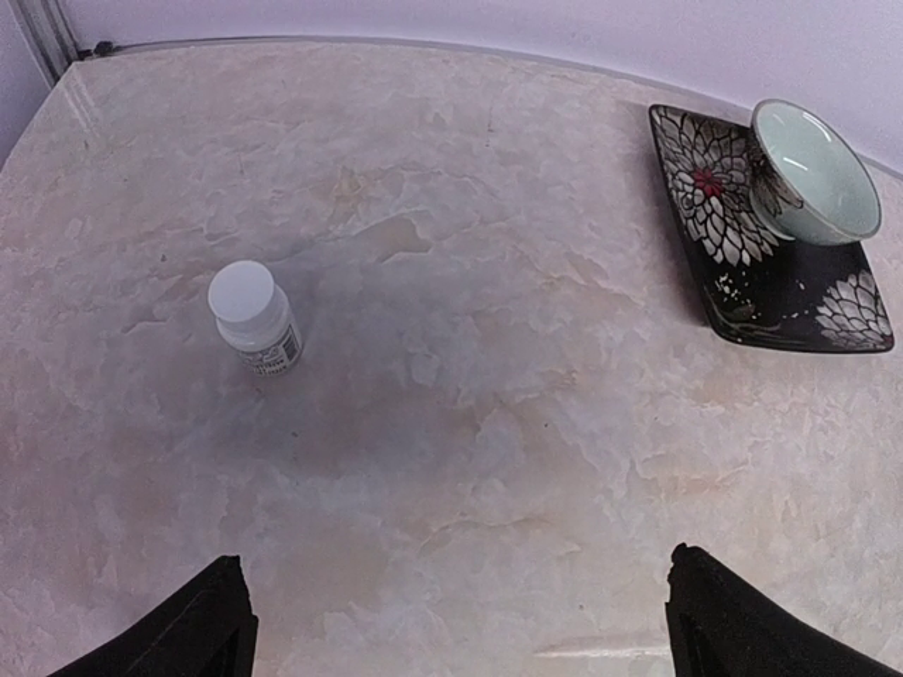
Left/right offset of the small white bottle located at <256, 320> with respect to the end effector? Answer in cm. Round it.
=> To line the gripper up with the small white bottle located at <256, 320>, it needs to move 8 centimetres left.
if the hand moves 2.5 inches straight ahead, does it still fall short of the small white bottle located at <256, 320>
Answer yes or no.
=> Yes
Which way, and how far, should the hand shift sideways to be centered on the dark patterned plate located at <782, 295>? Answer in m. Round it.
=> The off-center distance of the dark patterned plate located at <782, 295> from the gripper centerline is 0.22 metres right.
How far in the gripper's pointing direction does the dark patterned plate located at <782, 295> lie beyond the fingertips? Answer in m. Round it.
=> Ignoring sideways offset, the dark patterned plate located at <782, 295> is ahead of the fingertips along the gripper's pointing direction by 0.21 metres.
